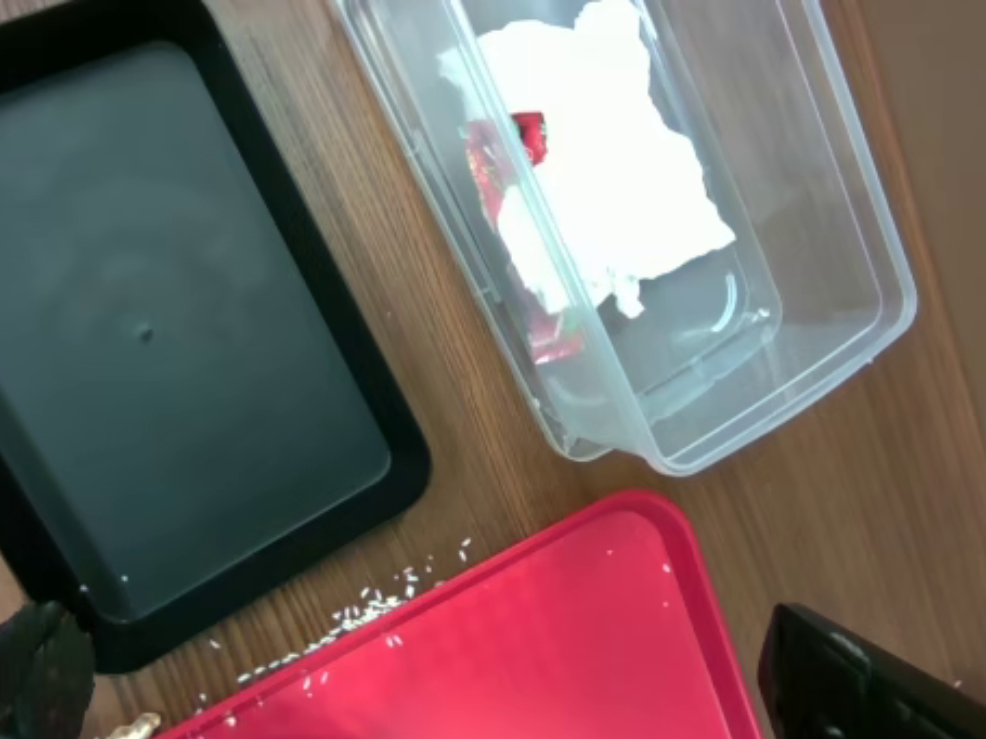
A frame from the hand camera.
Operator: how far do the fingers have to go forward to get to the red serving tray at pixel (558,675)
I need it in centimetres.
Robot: Roughly 23.0 cm.
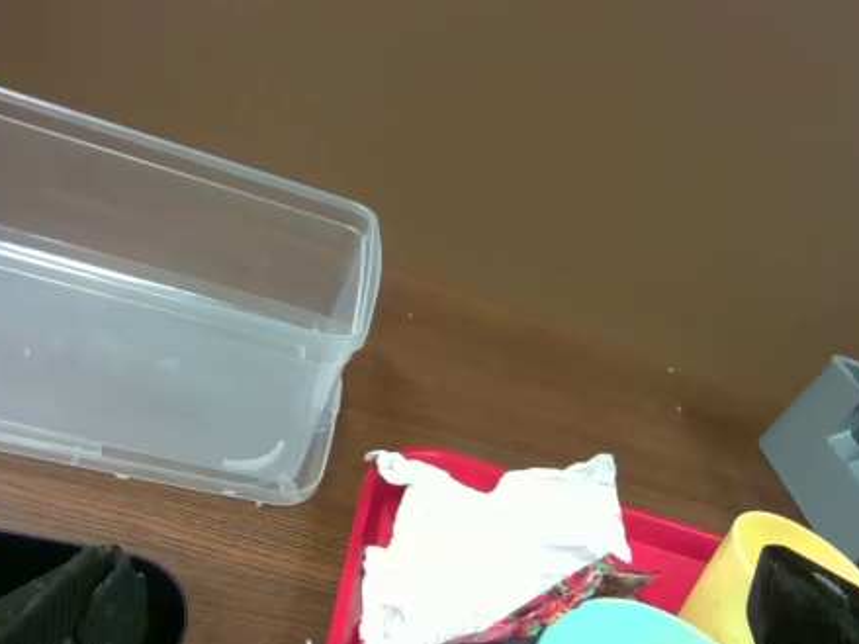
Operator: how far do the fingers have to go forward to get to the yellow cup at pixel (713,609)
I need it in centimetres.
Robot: Roughly 13.7 cm.
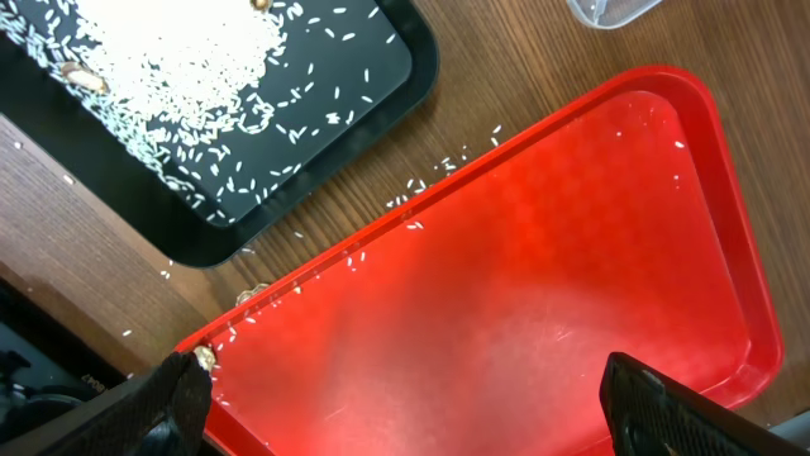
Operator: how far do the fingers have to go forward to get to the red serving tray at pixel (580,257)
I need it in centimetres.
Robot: Roughly 18.1 cm.
